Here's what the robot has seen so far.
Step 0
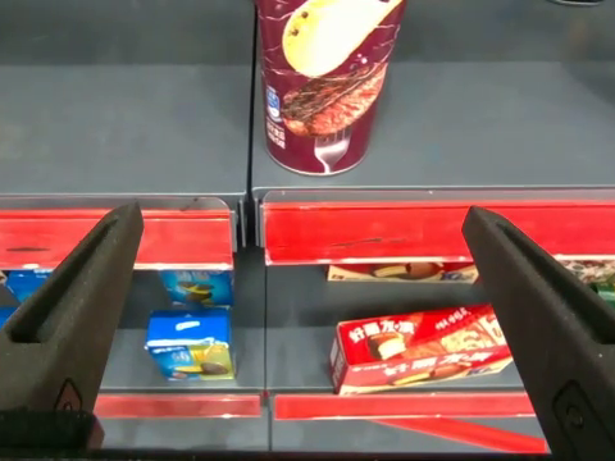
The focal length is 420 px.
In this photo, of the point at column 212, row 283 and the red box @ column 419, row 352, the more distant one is the point at column 212, row 283.
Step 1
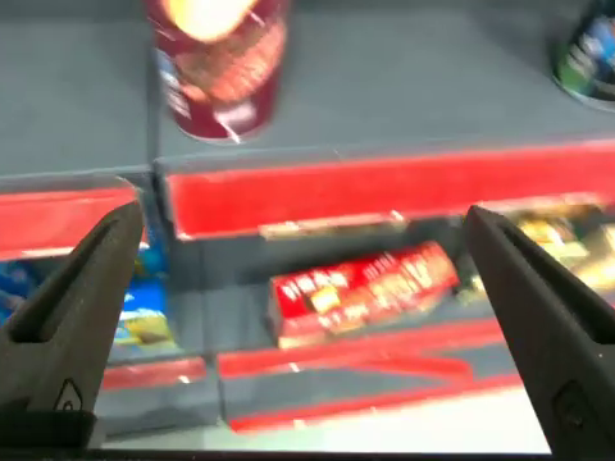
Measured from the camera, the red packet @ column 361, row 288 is 21.6 in away.
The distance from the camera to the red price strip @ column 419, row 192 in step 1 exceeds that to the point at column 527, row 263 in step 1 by 6.6 in.
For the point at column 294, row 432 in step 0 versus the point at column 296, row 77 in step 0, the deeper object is the point at column 294, row 432 in step 0.
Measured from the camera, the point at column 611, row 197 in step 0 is 10.3 in away.
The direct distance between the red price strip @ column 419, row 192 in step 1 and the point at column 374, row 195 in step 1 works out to 1.2 in.
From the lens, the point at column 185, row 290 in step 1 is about 25.3 in away.
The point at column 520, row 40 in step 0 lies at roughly 13.9 in from the camera.
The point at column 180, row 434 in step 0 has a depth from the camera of 25.1 in.
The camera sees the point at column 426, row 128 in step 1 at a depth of 10.4 in.
